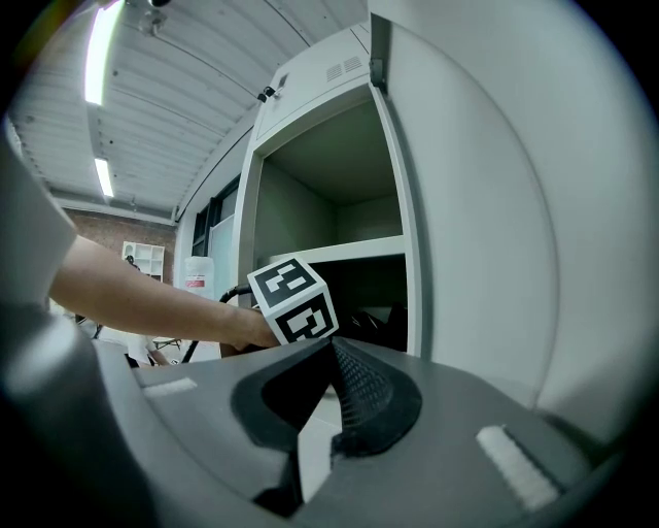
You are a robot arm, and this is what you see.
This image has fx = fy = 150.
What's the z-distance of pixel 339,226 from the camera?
Roughly 591 millimeters from the viewpoint.
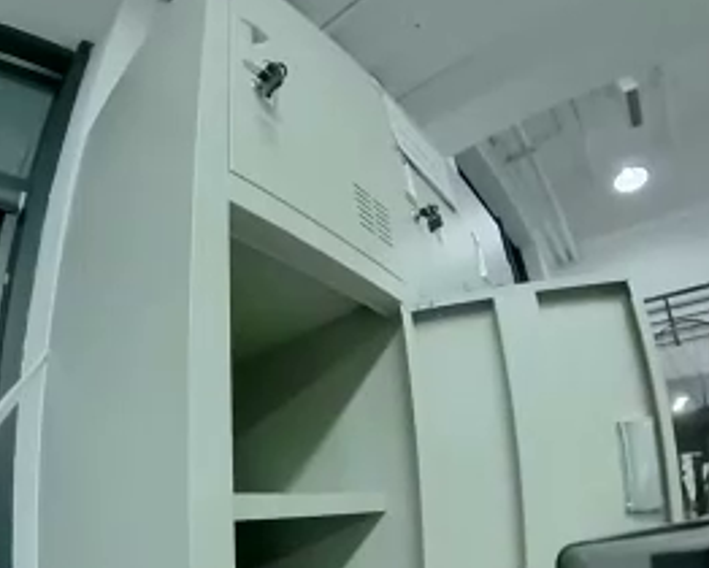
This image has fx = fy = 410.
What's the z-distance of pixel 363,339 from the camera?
Roughly 498 millimeters from the viewpoint.
